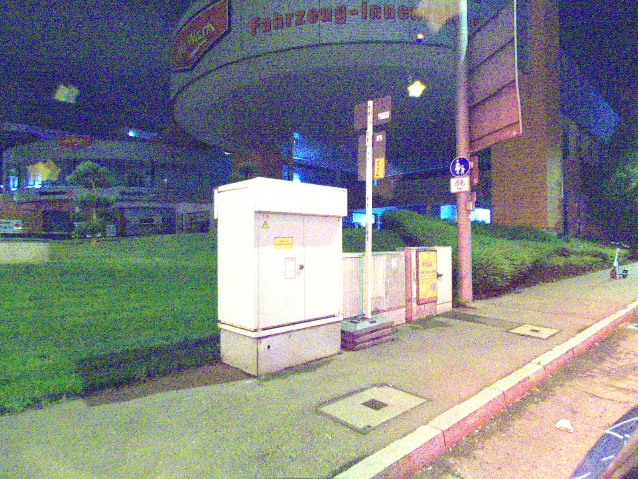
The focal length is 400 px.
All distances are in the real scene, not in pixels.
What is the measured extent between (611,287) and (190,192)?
155 feet

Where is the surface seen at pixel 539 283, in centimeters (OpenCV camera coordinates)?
(639, 122, 1184)

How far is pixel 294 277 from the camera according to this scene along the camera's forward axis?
4.18m

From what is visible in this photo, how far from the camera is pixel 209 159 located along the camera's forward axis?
5267cm

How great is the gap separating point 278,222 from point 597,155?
156 ft

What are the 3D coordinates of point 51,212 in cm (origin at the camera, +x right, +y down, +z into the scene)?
(-3872, -366, 5537)

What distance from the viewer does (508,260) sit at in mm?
10059

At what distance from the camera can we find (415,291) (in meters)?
6.66

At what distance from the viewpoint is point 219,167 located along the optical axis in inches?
2117

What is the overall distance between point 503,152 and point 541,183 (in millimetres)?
3098

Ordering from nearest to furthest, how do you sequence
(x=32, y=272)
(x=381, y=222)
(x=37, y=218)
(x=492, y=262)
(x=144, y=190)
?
(x=32, y=272), (x=492, y=262), (x=381, y=222), (x=144, y=190), (x=37, y=218)

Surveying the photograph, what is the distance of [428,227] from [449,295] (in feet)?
18.1

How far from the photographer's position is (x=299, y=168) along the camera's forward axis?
64.6m

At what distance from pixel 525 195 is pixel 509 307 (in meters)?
20.2

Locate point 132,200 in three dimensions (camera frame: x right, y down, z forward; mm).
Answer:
(-27227, -5441, 56362)

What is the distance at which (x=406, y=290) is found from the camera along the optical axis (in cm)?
658

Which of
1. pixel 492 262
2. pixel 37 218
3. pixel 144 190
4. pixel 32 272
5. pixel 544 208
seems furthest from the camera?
pixel 37 218

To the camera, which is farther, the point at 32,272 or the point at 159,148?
the point at 159,148

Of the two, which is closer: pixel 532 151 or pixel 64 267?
pixel 64 267

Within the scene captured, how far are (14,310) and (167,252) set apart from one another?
543 centimetres

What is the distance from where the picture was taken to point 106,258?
7896 mm

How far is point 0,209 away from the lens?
51217 mm

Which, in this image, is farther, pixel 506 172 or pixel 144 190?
pixel 144 190
